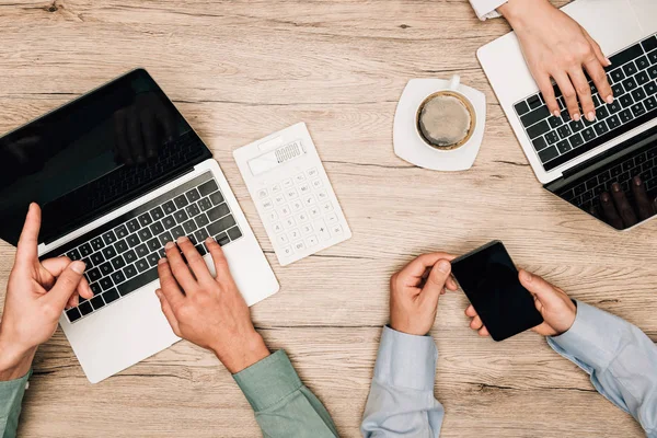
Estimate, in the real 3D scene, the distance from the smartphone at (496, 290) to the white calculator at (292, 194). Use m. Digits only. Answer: 0.320
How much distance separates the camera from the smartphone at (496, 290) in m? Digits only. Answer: 0.942
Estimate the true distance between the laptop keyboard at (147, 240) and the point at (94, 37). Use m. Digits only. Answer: 0.306
